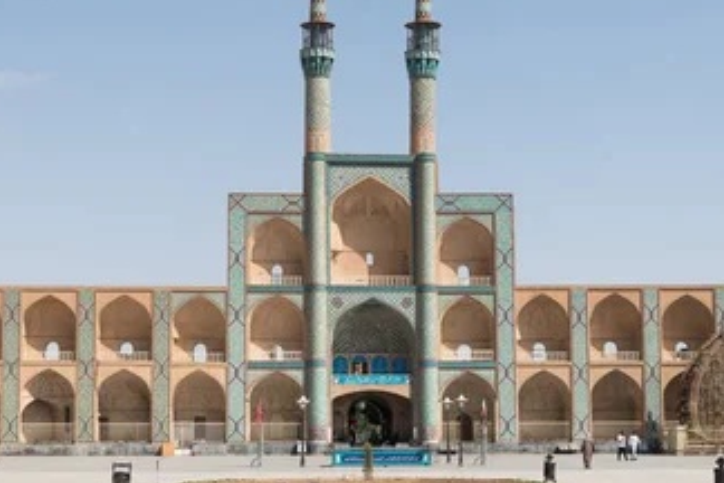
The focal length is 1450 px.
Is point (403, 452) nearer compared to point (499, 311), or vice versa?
point (403, 452)

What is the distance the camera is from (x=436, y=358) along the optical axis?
61276mm

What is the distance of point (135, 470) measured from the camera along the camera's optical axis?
141ft

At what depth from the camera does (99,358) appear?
62.0 meters

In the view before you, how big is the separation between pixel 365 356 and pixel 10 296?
15.6m

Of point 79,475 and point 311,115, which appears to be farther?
point 311,115

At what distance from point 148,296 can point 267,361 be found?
598 cm

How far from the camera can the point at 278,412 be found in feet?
207

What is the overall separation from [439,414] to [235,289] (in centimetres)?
1022

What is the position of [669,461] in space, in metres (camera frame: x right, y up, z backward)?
(10.20, -7.30, -47.73)

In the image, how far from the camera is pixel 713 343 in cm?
5721

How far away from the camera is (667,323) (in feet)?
215

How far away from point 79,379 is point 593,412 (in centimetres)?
2288

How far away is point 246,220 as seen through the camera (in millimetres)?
62671

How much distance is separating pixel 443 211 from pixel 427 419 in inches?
359

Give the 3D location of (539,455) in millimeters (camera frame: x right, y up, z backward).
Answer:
(7174, -8614, -58115)

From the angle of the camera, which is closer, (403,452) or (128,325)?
(403,452)

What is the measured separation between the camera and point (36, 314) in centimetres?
6401

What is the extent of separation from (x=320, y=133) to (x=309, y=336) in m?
8.66

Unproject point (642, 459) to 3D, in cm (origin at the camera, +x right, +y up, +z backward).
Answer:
(985, -765, -5053)

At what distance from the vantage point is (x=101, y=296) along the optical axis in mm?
62588
